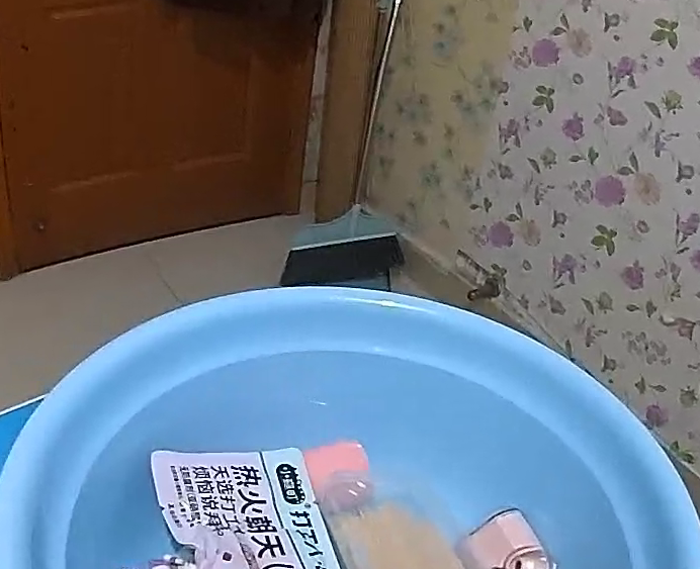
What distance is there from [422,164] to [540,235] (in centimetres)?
39.6

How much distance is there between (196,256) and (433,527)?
143.9 centimetres

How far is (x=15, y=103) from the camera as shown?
1.260 m

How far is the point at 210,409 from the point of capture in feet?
0.905

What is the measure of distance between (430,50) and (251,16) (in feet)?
1.497

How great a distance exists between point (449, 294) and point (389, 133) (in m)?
0.459

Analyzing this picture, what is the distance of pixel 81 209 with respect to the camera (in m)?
1.493

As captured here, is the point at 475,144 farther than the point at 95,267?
No

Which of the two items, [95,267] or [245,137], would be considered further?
[245,137]

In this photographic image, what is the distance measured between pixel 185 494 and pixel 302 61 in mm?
1586

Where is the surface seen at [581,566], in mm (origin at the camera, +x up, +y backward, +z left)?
(-116, -232, -101)

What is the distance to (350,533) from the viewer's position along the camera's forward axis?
0.268 metres

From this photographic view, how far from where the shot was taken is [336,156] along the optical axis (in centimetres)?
170.1

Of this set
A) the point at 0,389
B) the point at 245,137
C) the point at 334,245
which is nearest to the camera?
the point at 0,389

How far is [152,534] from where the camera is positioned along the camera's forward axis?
0.247m

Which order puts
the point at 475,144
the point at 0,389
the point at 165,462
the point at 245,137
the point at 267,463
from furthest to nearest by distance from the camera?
the point at 245,137
the point at 475,144
the point at 0,389
the point at 267,463
the point at 165,462

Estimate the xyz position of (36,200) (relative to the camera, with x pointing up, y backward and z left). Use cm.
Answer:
(24.0, -140.2, 76.6)

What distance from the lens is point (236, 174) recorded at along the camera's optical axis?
5.671ft

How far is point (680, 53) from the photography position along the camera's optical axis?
93.2cm

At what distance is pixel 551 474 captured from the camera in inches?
10.40

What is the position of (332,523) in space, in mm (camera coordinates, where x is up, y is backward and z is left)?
(-110, -273, 8)

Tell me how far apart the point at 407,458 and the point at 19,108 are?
1352 mm
